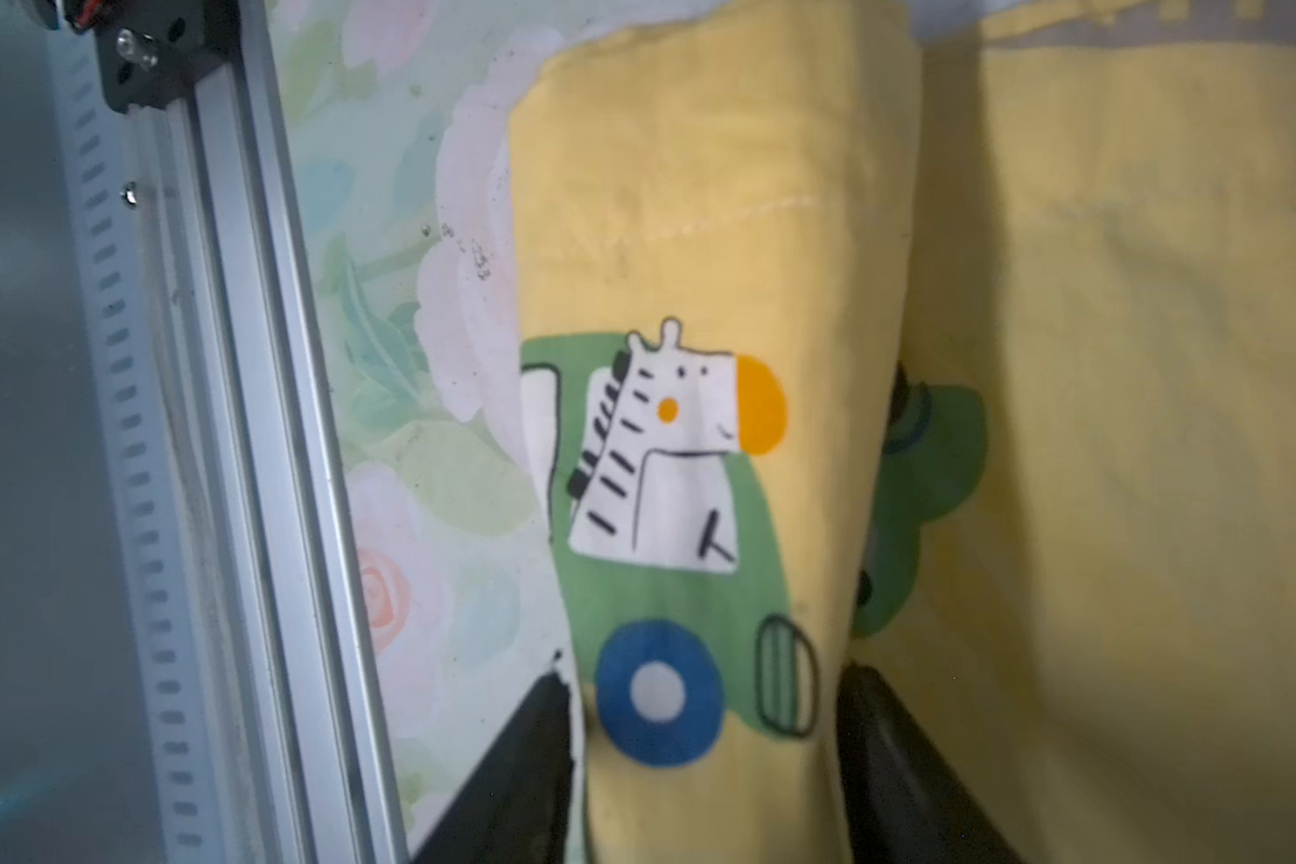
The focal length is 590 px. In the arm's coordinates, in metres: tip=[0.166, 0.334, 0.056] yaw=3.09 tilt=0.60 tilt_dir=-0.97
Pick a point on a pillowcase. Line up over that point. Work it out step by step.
Pillowcase: pixel (716, 178)
Spot straight below the gripper: (691, 690)
Gap right in the picture ~ 0.003 m
Gap up in the picture ~ 0.077 m
Picture right, in the arm's axes = (cos(yaw), sin(yaw)) = (cos(3.09), sin(3.09)) = (-0.999, 0.052)
Picture up, in the arm's axes = (-sin(yaw), cos(yaw)) = (-0.052, -0.999)
Move = gap right * picture right + gap up * picture up = 0.003 * (-0.999, 0.052) + 0.077 * (-0.052, -0.999) = (-0.007, -0.077) m
Goal = tip + move = (0.166, 0.334) + (-0.007, -0.077) = (0.159, 0.257) m
Distance to move = sqrt((-0.007)**2 + (-0.077)**2) = 0.077 m
Lined up before the move (within 0.02 m)? 0.077 >= 0.02, so no
